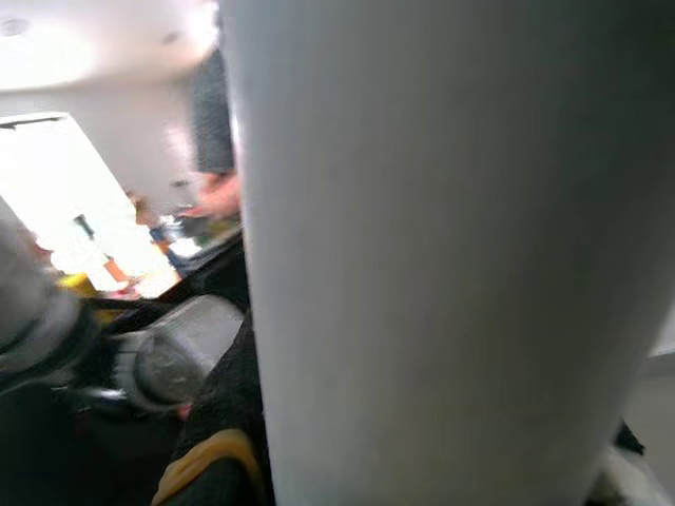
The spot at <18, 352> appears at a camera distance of twenty-seven centimetres.
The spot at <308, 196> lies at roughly five centimetres from the camera.
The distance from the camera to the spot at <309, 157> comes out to five centimetres.
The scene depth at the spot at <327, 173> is five centimetres.
